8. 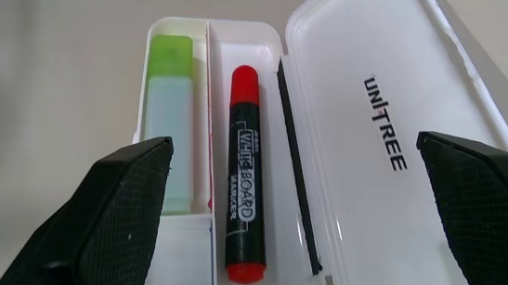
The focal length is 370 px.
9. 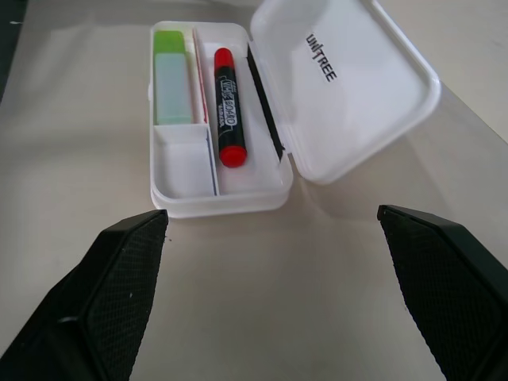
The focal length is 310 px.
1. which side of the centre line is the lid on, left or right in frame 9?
Right
